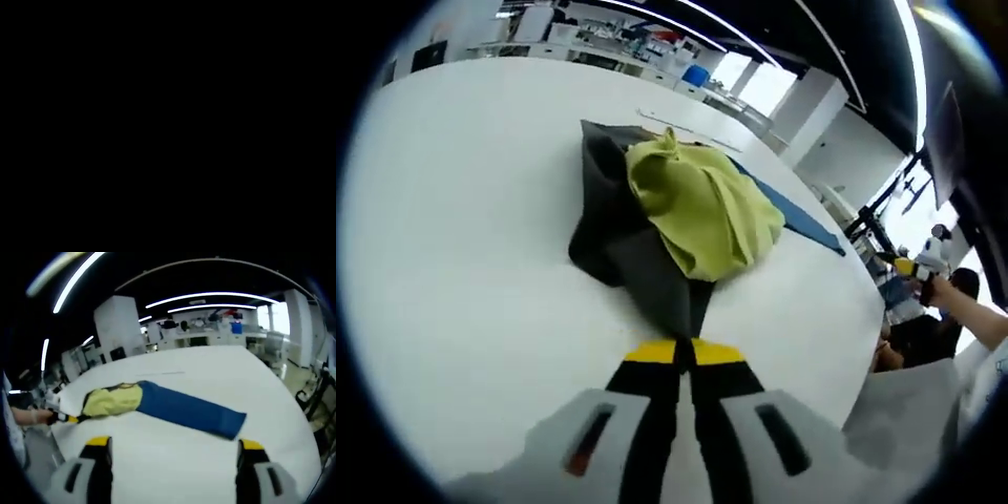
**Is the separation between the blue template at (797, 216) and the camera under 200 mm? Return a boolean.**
False

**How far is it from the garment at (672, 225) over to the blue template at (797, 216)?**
Approx. 363 mm

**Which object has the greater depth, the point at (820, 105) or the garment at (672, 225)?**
The point at (820, 105)

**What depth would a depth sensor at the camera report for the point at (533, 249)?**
Approx. 122 mm

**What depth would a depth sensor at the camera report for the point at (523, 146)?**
Approx. 175 mm

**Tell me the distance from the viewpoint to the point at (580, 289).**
Approx. 124 mm

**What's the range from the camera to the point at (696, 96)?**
Approx. 2109 mm

